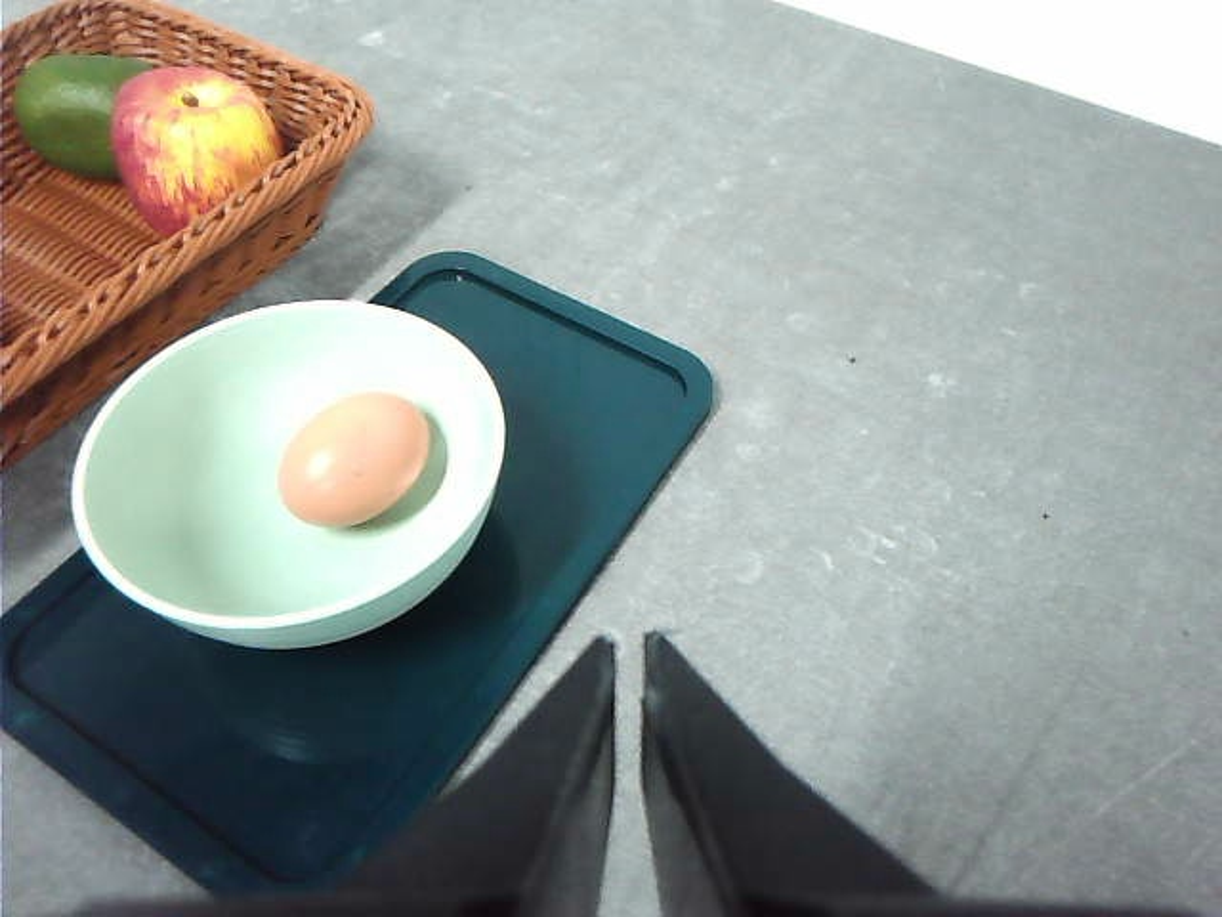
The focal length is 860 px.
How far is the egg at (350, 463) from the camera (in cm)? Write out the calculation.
True span ≈ 5.7 cm
Edges: (297, 517), (411, 404)
Span in the image = √((411 − 297)² + (517 − 404)²) = 161 px
Distance from the camera = focal length × true span ÷ span in the image = 860 × 5.7 ÷ 161 = 30.4 cm
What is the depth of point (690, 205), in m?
0.471
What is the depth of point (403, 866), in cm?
7.0
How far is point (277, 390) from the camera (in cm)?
33.3
